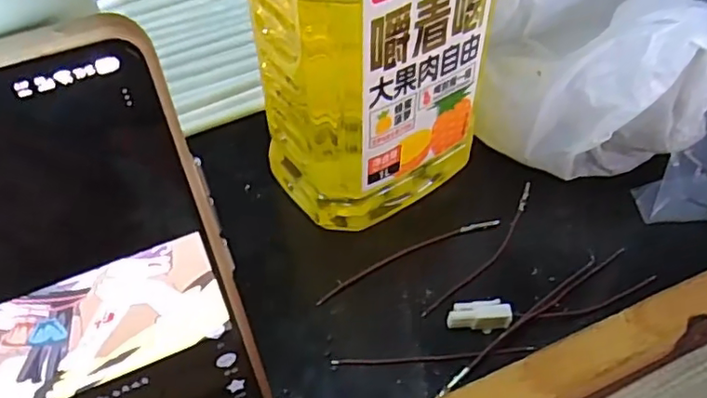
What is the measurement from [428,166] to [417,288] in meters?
0.057

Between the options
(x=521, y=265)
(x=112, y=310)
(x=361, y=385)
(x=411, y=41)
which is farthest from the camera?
(x=521, y=265)

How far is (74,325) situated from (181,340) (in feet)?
0.101

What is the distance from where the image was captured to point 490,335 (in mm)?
257

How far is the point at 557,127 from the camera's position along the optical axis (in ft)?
0.947

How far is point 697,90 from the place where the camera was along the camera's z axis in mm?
280

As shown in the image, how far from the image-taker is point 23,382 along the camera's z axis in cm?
16.4

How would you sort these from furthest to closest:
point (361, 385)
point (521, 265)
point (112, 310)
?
1. point (521, 265)
2. point (361, 385)
3. point (112, 310)

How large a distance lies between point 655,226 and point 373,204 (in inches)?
5.31

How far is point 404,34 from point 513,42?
129 mm

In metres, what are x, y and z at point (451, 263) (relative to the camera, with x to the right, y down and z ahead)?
(0.045, 0.030, 0.284)

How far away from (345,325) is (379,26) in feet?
0.415

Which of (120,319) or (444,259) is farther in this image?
(444,259)

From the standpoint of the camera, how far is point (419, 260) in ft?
0.936

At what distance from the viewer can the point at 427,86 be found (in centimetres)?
24.4

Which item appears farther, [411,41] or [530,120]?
[530,120]

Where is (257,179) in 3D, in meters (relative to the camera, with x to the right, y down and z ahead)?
(-0.050, -0.010, 0.323)

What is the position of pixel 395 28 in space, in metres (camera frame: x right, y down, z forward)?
(0.015, -0.059, 0.213)

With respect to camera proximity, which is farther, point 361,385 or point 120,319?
point 361,385

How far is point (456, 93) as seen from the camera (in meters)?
0.259

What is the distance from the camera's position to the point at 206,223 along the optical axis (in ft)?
0.527

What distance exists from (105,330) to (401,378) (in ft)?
0.408

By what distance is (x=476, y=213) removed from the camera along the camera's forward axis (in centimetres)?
30.1
